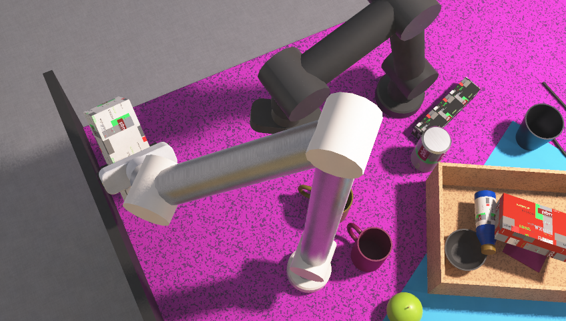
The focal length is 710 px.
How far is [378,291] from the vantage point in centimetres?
154.6

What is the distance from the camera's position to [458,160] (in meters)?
1.664

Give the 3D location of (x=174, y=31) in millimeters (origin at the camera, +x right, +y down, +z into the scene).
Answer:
(-397, -473, 2610)

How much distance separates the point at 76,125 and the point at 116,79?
115.0 centimetres

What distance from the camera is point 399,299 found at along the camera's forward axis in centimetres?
147.7

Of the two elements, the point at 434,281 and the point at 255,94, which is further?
the point at 255,94

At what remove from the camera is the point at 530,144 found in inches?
64.56

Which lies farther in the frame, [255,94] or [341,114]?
[255,94]

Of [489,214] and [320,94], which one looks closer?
[320,94]

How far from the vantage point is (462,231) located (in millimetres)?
1570

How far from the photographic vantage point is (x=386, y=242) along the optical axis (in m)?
1.518

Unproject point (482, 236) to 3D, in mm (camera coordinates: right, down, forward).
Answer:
(427, 162, 1522)

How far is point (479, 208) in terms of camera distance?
1552 millimetres

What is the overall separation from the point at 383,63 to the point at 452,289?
510 mm

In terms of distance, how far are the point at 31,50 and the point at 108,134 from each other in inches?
59.53

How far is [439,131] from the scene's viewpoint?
155.5cm

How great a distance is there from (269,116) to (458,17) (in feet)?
2.370

